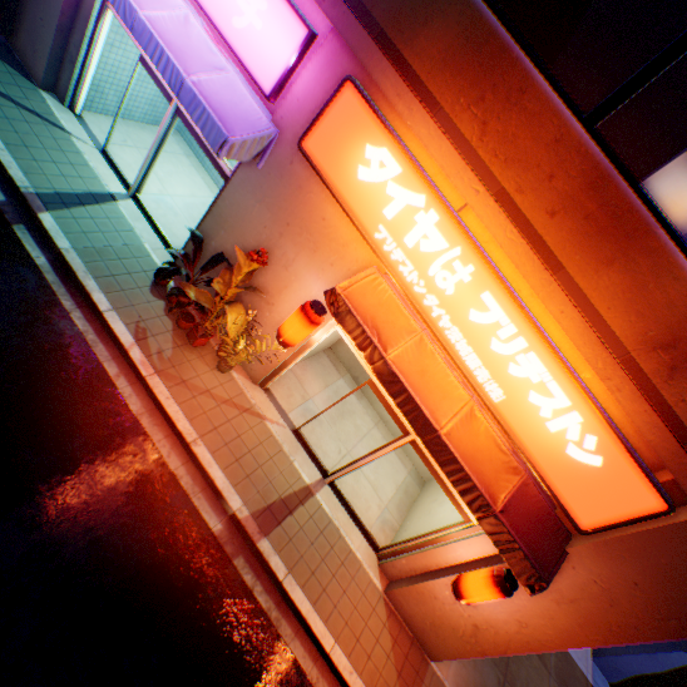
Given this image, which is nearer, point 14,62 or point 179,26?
point 179,26

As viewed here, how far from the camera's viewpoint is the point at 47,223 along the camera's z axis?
23.4 feet

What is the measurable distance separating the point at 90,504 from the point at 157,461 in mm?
1106

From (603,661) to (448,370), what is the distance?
38.2 ft

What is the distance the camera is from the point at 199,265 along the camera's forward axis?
826cm

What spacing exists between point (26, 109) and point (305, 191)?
647 centimetres

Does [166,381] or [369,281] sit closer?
[369,281]

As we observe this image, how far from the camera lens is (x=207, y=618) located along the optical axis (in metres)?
5.68

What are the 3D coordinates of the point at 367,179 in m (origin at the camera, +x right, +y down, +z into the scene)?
(0.35, -2.37, 5.90)

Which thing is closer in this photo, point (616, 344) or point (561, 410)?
point (616, 344)

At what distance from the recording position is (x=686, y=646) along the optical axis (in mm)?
10236

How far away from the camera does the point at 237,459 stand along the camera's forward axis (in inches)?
282

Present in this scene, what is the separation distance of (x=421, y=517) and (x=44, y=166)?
1050cm

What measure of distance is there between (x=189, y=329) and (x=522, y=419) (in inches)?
246

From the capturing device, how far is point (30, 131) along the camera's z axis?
802 centimetres

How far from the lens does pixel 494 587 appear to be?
592 cm

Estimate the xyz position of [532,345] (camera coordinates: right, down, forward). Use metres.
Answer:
(2.51, 0.03, 5.40)

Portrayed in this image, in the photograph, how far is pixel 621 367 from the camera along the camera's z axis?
4.90 meters

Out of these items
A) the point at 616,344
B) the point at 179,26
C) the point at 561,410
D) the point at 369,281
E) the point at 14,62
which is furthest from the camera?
the point at 14,62

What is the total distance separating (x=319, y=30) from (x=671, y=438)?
7.31 m

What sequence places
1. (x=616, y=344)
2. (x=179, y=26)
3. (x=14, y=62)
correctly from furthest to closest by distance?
(x=14, y=62), (x=179, y=26), (x=616, y=344)

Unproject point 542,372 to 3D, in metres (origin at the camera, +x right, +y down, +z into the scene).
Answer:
(2.66, 0.40, 5.42)

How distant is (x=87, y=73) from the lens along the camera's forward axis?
28.1ft
